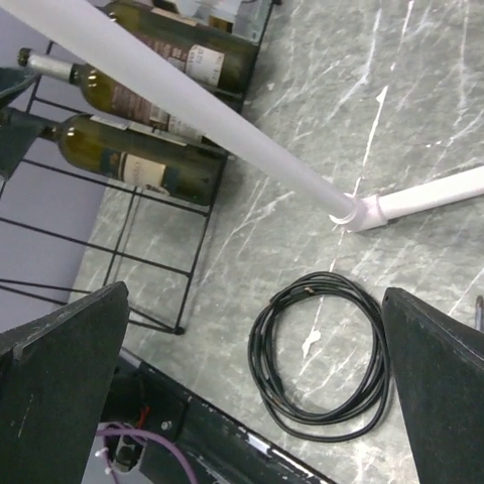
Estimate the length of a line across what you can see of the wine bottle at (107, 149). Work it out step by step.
True span ≈ 7.0 cm
Opposite edges: (100, 173), (116, 122)
Apparent span = √((116 - 100)² + (173 - 122)²) = 53 px
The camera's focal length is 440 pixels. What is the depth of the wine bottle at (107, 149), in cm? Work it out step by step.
Distance from the camera = focal length × true span / apparent span = 440 × 7.0 / 53 = 58.1 cm
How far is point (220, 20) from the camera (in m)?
0.604
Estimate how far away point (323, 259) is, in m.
0.507
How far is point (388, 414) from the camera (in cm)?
42.4
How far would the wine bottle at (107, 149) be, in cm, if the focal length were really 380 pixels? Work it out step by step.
Distance from the camera = focal length × true span / apparent span = 380 × 7.0 / 53 = 50.2 cm
